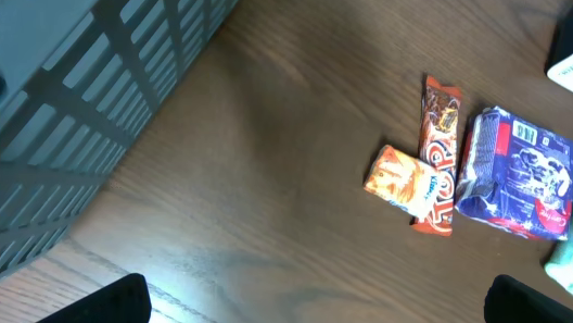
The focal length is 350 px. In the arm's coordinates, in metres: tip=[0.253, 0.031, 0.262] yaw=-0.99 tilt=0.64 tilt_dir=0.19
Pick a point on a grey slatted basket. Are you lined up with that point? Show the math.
Grey slatted basket: at (42, 159)
Spot straight below the gripper: (239, 236)
Error right in the image ≈ -0.109 m
Error up in the image ≈ 0.047 m
Image right, in the arm's axes = (cos(yaw), sin(yaw)) = (cos(-0.99), sin(-0.99)) = (0.549, -0.836)
Image up, in the arm's axes = (-sin(yaw), cos(yaw)) = (0.836, 0.549)
Move = error right * image right + error up * image up = -0.109 * (0.549, -0.836) + 0.047 * (0.836, 0.549) = (-0.021, 0.117) m
Target = tip + move = (0.253, 0.031) + (-0.021, 0.117) = (0.232, 0.148) m
Distance to move = sqrt((-0.021)^2 + 0.117^2) = 0.119 m
Lined up (within 0.02 m)? 0.119 >= 0.02, so no
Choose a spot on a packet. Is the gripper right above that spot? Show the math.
Packet: at (440, 96)
Spot straight below the gripper: (239, 236)
Error right in the image ≈ 0.218 m
Error up in the image ≈ 0.159 m
Image right, in the arm's axes = (cos(yaw), sin(yaw)) = (cos(-0.99), sin(-0.99)) = (0.549, -0.836)
Image up, in the arm's axes = (-sin(yaw), cos(yaw)) = (0.836, 0.549)
Move = error right * image right + error up * image up = 0.218 * (0.549, -0.836) + 0.159 * (0.836, 0.549) = (0.253, -0.095) m
Target = tip + move = (0.253, 0.031) + (0.253, -0.095) = (0.506, -0.064) m
Distance to move = sqrt(0.253^2 + (-0.095)^2) = 0.270 m
Lined up (within 0.02 m)? 0.270 >= 0.02, so no
